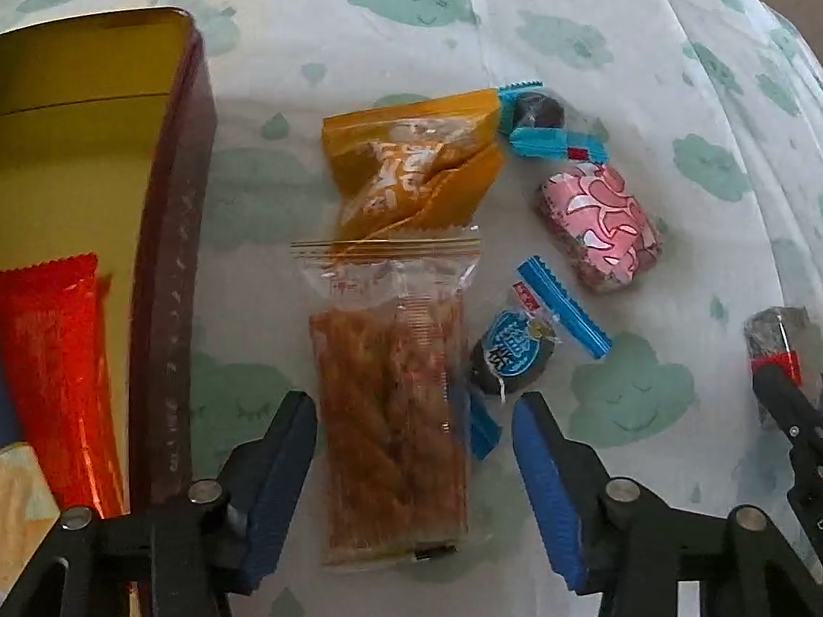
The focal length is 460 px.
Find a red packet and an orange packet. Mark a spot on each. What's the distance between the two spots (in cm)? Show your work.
Red packet: at (45, 311), depth ~ 11.2 cm
Orange packet: at (421, 163), depth ~ 13.8 cm
Gap in the image plane ~ 12.9 cm
Depth gap = 13.8 - 11.2 = 2.6 cm
Total distance = sqrt(gap in the image plane**2 + depth gap**2) = sqrt(12.9**2 + 2.6**2) = 13.2 cm
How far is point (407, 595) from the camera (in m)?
0.126
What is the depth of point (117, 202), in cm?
14.3
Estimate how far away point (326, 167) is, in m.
0.166
